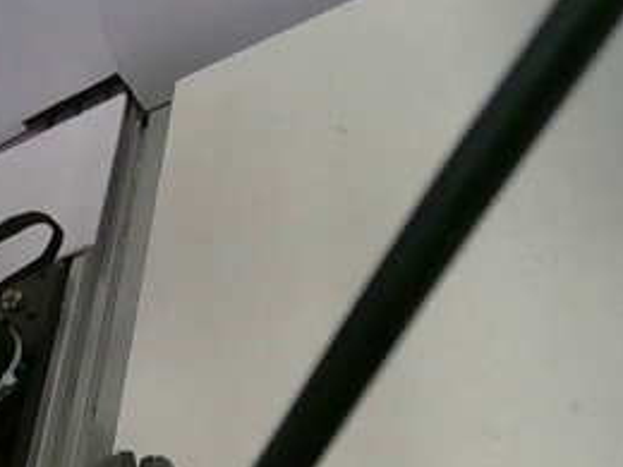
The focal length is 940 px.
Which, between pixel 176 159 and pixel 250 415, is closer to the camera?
pixel 250 415

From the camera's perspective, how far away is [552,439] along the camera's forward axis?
0.373 metres

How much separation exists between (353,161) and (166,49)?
0.272 m

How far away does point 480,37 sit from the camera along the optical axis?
603 millimetres

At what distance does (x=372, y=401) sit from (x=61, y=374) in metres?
0.215

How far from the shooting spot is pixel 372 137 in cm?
57.6

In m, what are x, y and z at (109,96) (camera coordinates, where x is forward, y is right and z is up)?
(0.798, -0.171, 0.114)

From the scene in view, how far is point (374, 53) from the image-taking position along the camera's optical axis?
642 millimetres

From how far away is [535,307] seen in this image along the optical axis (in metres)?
0.426

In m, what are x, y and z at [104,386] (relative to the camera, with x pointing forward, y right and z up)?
(0.533, -0.120, -0.089)

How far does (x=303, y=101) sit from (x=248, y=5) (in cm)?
14.8

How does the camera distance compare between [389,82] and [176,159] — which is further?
[176,159]

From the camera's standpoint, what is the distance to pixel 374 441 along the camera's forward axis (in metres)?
0.408

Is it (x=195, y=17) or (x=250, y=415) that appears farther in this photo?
(x=195, y=17)

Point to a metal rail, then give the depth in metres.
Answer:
(70, 336), 0.573 metres

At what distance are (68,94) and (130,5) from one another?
9.9 centimetres

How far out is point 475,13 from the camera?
0.624 meters

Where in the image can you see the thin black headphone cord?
[463,183]

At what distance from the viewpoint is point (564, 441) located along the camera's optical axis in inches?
14.56
